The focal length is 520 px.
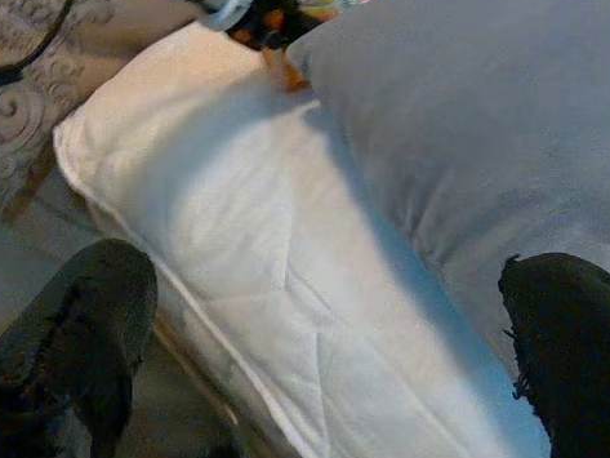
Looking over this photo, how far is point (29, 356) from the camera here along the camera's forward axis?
0.064 metres

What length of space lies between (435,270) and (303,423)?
15.2cm

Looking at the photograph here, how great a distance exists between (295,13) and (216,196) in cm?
14.8

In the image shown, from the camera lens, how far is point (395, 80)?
0.247 metres

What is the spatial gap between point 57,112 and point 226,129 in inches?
8.00

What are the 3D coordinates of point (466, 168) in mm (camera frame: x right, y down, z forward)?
(62, -23, 205)

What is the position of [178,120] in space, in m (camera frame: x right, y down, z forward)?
(-0.116, -0.100, 0.481)

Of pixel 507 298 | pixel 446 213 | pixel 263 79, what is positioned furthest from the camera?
pixel 263 79

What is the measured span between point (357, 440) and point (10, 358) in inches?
10.11

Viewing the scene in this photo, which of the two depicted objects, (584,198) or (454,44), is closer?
(584,198)

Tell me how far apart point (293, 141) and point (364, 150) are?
152mm

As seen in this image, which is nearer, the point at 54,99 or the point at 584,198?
the point at 584,198

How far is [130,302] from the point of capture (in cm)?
8.4

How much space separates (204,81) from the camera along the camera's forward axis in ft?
1.629

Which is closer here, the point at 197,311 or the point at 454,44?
the point at 454,44

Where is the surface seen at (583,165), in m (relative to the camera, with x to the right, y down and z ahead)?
(0.095, -0.022, 0.182)

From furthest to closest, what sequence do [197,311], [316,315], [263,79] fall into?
[263,79] > [197,311] > [316,315]

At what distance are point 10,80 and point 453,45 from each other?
0.422 meters

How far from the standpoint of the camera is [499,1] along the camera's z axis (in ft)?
0.738

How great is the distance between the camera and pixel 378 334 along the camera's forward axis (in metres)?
0.296

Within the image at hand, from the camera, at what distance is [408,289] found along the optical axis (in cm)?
30.1

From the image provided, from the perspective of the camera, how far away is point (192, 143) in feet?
1.495

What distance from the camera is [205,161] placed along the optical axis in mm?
437
